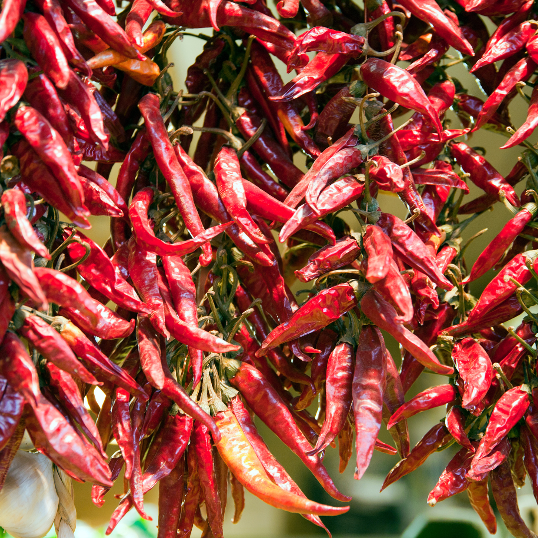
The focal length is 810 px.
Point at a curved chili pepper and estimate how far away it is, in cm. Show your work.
Pixel: (172, 169)
Edge pixels: (143, 96), (209, 263)
Size in pixels = √((209 − 143)² + (263 − 96)²) = 180 px
Physical size ≈ 9.5 cm
Depth = focal length × physical size / size in pixels = 810 × 9.5 / 180 = 42.8 cm
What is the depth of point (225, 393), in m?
0.43
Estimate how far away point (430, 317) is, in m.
0.47
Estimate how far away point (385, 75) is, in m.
0.42
